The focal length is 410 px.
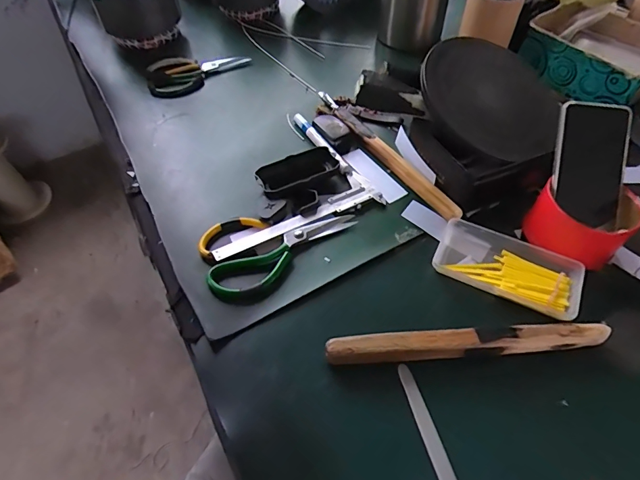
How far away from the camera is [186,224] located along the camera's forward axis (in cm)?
53.3

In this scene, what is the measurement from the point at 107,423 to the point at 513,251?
3.668 feet

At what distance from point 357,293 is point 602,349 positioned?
256 millimetres

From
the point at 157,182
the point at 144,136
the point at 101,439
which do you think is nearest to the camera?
the point at 157,182

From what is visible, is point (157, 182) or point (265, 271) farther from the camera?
point (157, 182)

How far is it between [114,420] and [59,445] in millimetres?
150

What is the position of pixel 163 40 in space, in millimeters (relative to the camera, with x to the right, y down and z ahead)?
(-316, -402, 829)

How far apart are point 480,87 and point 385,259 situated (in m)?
0.27

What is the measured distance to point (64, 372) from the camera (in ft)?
4.05

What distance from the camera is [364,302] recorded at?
46.4cm

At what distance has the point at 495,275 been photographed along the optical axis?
47.4 cm

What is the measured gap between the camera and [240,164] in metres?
0.64

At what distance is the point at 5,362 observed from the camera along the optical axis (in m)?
1.21

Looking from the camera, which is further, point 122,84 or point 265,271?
point 122,84

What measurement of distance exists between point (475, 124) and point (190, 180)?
0.40 metres

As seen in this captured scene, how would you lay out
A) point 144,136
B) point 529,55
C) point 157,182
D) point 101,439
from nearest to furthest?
point 157,182
point 144,136
point 529,55
point 101,439

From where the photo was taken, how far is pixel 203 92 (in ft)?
2.45

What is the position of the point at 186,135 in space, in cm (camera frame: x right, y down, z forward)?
(-22.3, -17.4, 68.4)

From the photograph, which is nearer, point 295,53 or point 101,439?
point 295,53

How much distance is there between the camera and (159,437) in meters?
1.09

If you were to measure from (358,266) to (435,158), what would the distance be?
182 mm

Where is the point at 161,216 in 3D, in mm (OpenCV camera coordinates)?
(-209, -31, 539)

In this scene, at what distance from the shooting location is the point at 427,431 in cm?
38.1
